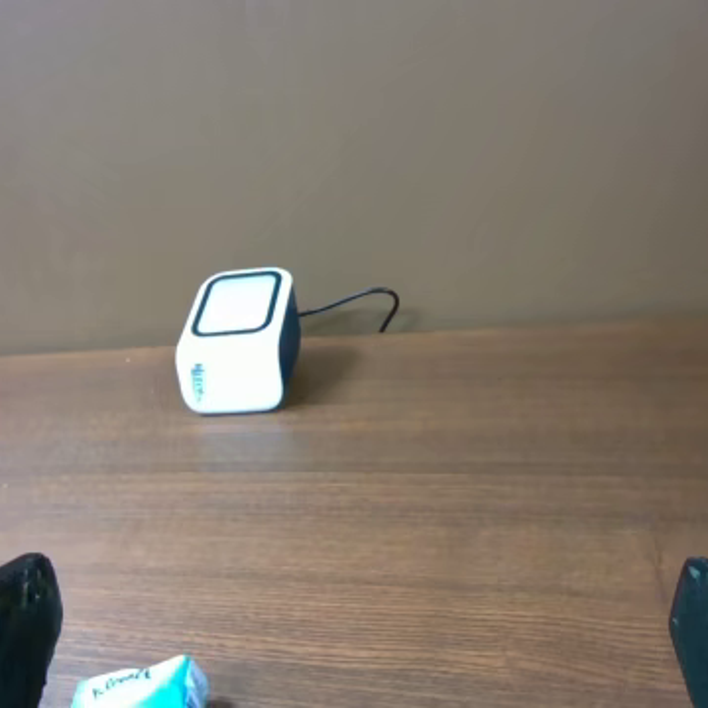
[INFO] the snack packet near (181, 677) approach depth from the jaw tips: 0.109 m
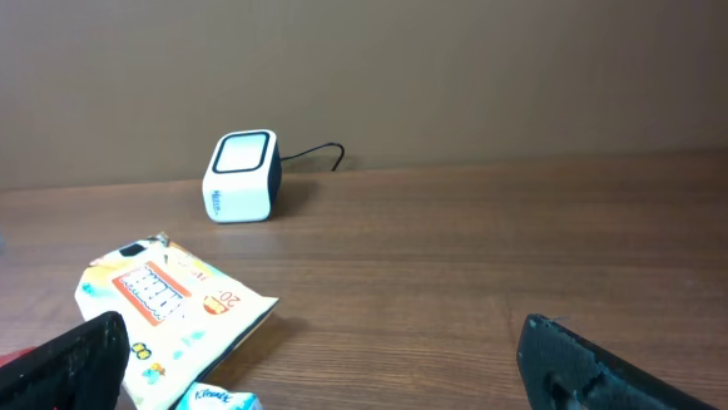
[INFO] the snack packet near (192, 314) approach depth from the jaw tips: 0.191 m
